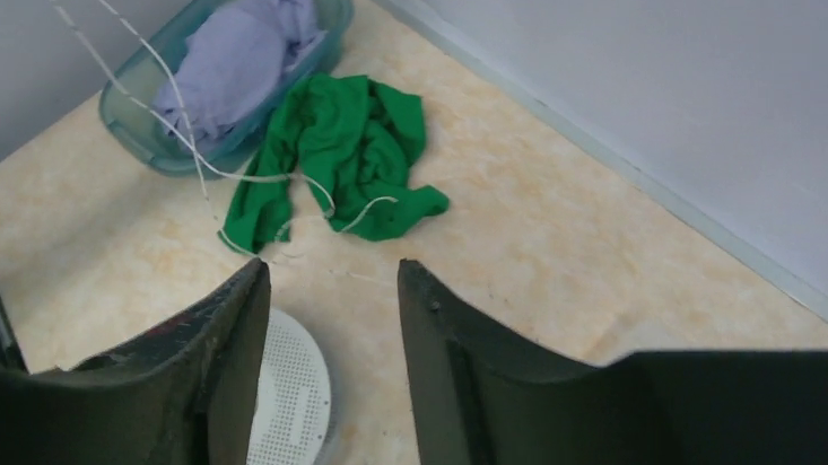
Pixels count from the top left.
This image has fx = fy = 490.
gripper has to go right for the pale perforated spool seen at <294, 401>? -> No.
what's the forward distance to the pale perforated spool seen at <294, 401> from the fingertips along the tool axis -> Approx. 0.075 m.
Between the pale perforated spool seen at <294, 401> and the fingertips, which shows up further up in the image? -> The fingertips.
